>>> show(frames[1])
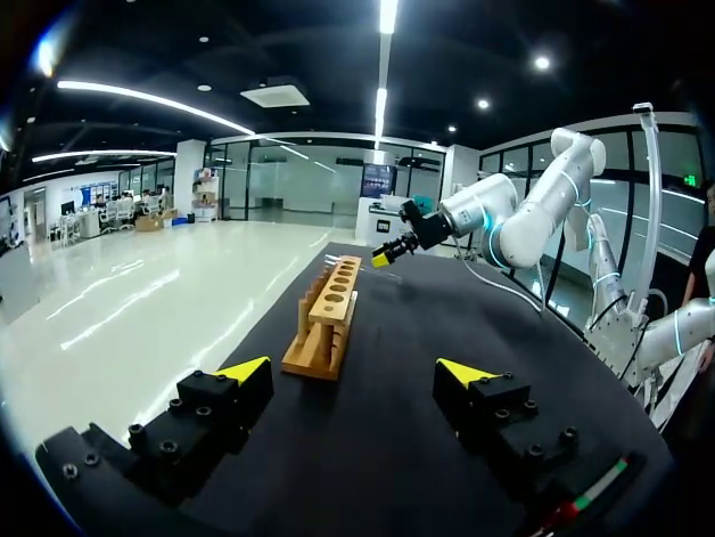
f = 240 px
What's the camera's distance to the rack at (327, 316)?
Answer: ~24 centimetres
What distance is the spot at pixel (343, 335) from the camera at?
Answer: ~32 centimetres
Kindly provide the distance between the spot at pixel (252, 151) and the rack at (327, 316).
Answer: ~702 centimetres
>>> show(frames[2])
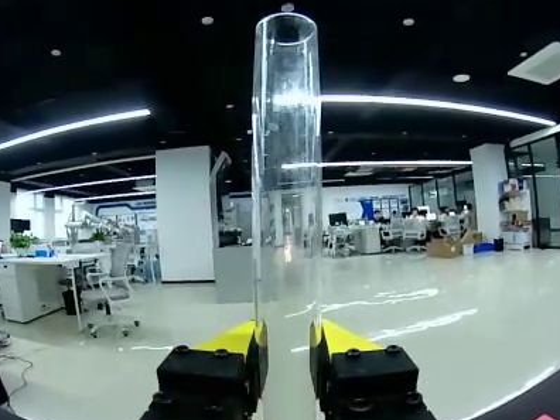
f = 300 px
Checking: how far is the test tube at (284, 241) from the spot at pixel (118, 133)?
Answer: ~509 centimetres
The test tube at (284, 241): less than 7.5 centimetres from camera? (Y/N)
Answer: N
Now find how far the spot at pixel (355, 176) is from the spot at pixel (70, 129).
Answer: ~513 centimetres
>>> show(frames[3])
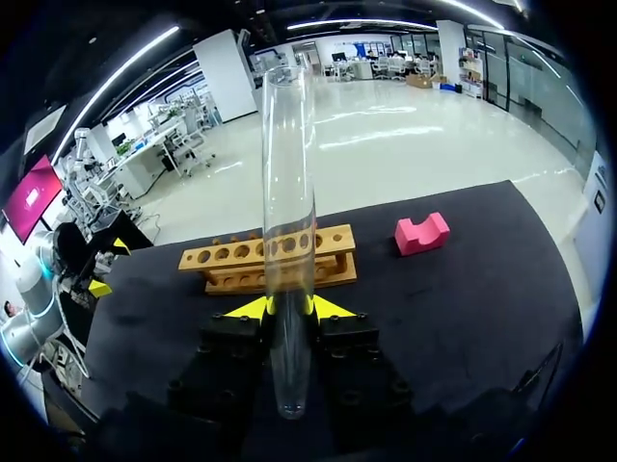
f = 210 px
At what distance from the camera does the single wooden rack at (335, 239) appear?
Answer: ~23 centimetres
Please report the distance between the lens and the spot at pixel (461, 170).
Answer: ~159 centimetres
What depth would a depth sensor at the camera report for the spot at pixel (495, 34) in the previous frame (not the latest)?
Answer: ~211 centimetres
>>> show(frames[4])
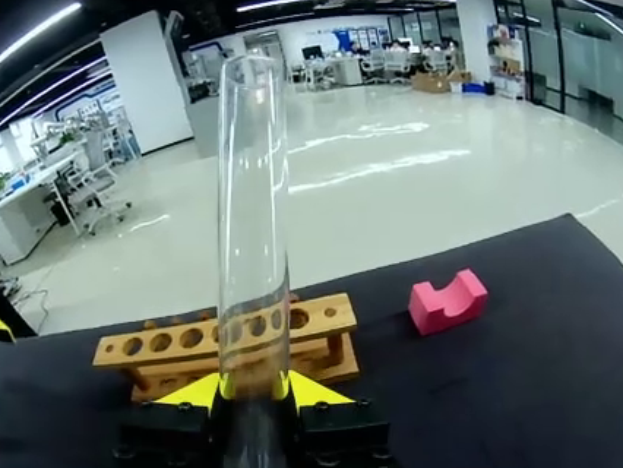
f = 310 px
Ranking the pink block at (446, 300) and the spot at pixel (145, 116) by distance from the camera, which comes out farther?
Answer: the spot at pixel (145, 116)
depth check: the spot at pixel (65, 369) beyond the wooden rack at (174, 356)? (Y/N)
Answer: Y
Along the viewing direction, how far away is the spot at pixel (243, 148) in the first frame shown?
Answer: ~569 centimetres
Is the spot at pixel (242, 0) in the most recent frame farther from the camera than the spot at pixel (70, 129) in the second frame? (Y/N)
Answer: Y
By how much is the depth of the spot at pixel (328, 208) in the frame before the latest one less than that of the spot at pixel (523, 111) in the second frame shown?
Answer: 197 centimetres
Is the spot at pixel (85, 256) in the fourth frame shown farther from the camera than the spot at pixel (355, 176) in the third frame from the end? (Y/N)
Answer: N
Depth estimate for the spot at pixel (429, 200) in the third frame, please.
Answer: ~34 centimetres
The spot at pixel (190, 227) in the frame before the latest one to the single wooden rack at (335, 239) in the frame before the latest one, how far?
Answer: ~193 centimetres
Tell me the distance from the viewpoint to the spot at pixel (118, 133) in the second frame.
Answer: ~426 centimetres
